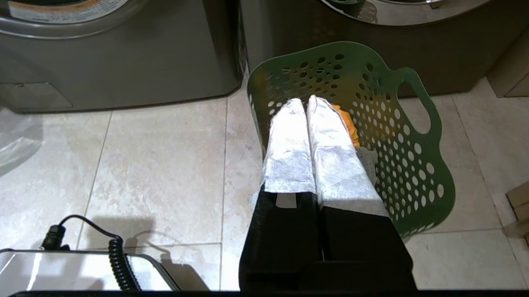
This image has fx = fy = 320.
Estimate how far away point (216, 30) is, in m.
0.73
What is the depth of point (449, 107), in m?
0.92
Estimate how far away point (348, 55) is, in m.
0.66
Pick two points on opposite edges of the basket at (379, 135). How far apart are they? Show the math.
True size: about 38.9 cm
Opposite edges: (268, 60), (454, 186)
Size in the image = sqrt((454 - 268)^2 + (186 - 60)^2) = 225 px
